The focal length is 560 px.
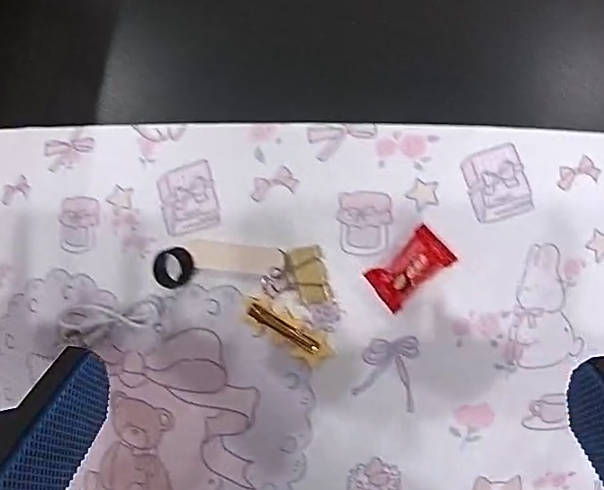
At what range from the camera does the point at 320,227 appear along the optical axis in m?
0.33

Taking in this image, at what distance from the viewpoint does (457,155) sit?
0.32 meters

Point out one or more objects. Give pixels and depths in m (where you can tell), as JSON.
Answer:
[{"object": "black ring", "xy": [175, 269]}, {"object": "red candy wrapper", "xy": [409, 269], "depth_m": 0.314}, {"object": "coiled white cable", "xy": [107, 321]}, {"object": "cream flat stick", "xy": [236, 255], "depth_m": 0.333}]

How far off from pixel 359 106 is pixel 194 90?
109 mm

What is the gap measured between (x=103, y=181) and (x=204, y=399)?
0.514ft

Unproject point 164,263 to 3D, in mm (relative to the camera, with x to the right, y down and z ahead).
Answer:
(-86, 12, 338)

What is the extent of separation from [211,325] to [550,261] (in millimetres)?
206

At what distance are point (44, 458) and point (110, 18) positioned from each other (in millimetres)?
360

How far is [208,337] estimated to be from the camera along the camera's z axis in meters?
0.33

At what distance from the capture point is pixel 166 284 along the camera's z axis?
0.34m

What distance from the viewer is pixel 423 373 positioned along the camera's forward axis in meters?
0.31

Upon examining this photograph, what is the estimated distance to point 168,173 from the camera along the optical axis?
347 millimetres

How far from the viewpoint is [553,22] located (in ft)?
1.04

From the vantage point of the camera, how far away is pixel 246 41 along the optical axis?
0.35 m

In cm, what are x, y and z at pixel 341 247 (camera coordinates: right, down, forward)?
(2.3, 0.2, 32.4)
